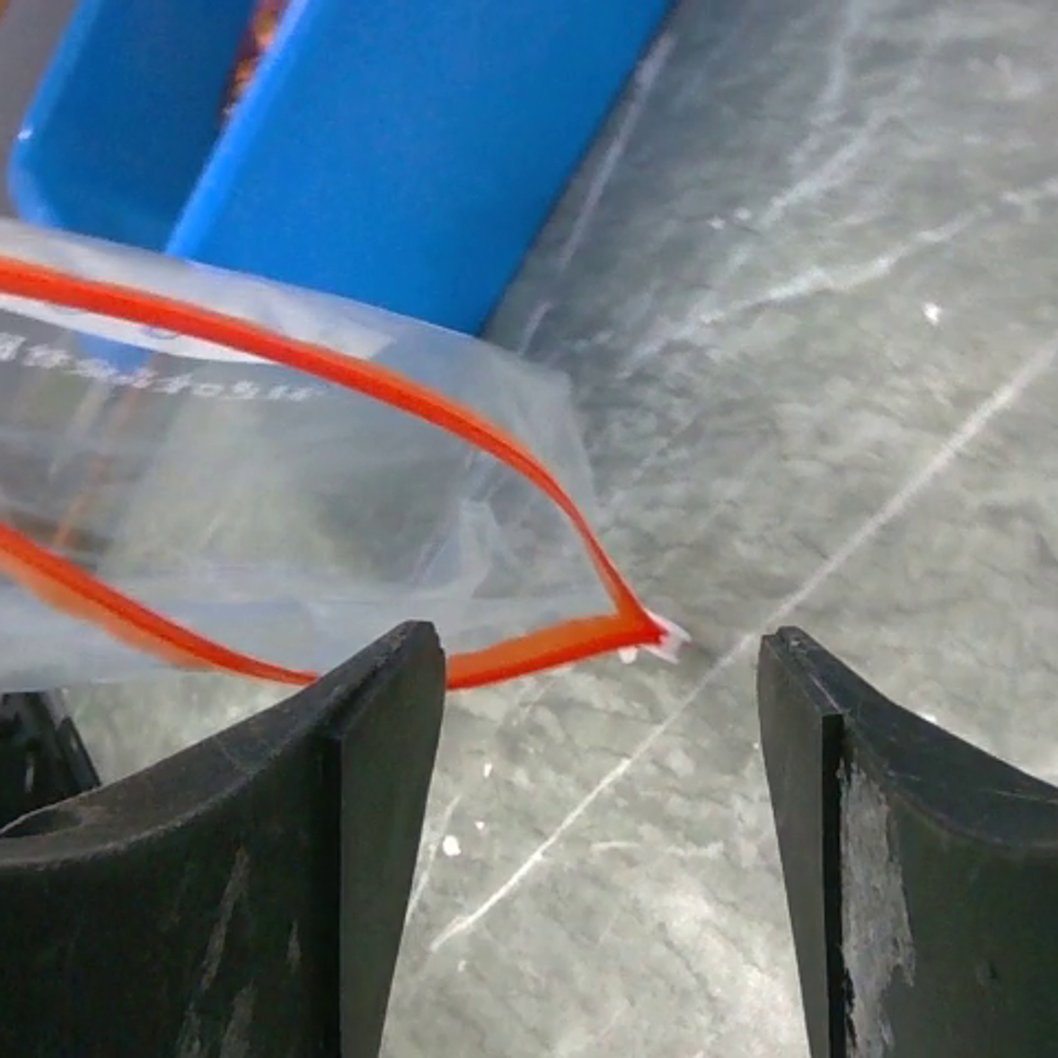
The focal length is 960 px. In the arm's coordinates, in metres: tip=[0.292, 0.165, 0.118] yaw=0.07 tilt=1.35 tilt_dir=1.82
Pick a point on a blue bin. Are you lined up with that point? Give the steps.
Blue bin: at (380, 175)
Spot straight below the gripper: (906, 747)
Gap right in the image ≈ -0.123 m
Gap up in the image ≈ 0.190 m
Image right, in the arm's axes = (cos(yaw), sin(yaw)) = (cos(0.07), sin(0.07)) = (0.998, 0.070)
Image up, in the arm's axes = (-sin(yaw), cos(yaw)) = (-0.070, 0.998)
Move = gap right × image right + gap up × image up = -0.123 × (0.998, 0.070) + 0.190 × (-0.070, 0.998) = (-0.136, 0.181) m
Target = tip + move = (0.292, 0.165) + (-0.136, 0.181) = (0.156, 0.346) m
Length of the move = √((-0.136)² + 0.181²) = 0.226 m
Lined up (within 0.02 m)? 0.226 ≥ 0.02, so no
